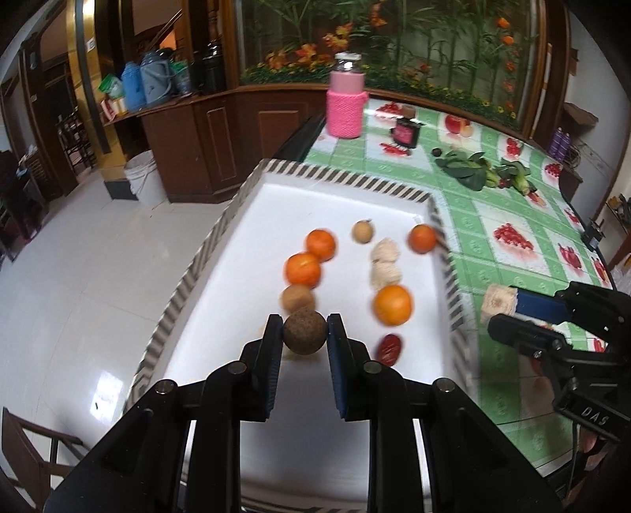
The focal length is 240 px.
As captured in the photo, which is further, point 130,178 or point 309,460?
point 130,178

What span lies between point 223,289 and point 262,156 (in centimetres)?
142.2

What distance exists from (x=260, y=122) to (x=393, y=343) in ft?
4.657

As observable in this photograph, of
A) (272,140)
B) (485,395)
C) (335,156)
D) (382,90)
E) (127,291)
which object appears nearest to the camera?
(485,395)

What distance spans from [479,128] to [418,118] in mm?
188

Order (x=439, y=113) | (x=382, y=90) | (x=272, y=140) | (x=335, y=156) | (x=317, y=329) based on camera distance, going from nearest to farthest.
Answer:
(x=317, y=329)
(x=335, y=156)
(x=439, y=113)
(x=382, y=90)
(x=272, y=140)

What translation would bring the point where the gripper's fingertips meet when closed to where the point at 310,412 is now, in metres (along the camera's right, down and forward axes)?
(0.005, 0.075, 0.018)

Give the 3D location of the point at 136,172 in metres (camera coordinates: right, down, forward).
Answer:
(-1.209, -0.623, 1.368)

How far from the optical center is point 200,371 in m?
0.160

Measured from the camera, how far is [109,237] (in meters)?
1.388

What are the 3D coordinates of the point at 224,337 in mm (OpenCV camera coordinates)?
(-63, 63, 180)

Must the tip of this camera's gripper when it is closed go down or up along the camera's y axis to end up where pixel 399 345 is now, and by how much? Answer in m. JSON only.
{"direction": "down", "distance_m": 0.033}

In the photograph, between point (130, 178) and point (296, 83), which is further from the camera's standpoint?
point (130, 178)

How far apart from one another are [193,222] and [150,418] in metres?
1.570

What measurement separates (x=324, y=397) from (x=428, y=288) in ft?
0.482

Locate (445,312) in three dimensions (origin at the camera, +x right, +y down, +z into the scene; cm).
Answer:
(13.0, 4.9, 19.2)

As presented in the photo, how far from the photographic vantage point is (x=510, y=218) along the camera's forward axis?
310mm

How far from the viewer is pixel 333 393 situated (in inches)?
6.23

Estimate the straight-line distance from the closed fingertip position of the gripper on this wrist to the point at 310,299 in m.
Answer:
0.055

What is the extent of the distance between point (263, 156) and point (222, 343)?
1.459 m

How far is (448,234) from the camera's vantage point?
0.280 m

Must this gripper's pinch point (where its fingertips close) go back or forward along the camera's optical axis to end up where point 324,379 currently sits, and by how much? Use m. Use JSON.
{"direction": "forward", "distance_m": 0.034}

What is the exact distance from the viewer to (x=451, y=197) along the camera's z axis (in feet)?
1.104

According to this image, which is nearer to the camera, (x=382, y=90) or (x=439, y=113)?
(x=439, y=113)

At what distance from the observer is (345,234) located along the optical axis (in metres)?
0.264

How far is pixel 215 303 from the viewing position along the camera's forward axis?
199 mm

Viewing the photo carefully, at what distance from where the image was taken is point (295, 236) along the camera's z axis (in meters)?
0.257
